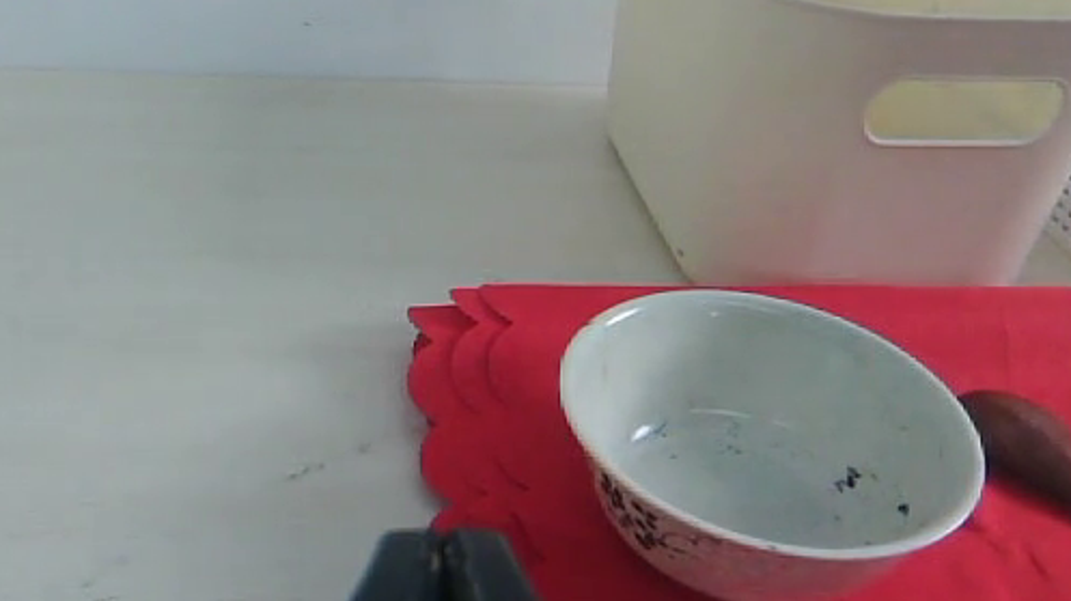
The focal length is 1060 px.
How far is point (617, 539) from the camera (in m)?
0.335
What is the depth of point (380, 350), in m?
0.426
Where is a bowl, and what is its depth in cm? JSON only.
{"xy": [776, 453], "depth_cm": 35.4}
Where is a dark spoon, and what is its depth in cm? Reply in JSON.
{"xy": [1031, 446], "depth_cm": 35.9}
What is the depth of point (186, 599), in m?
0.325
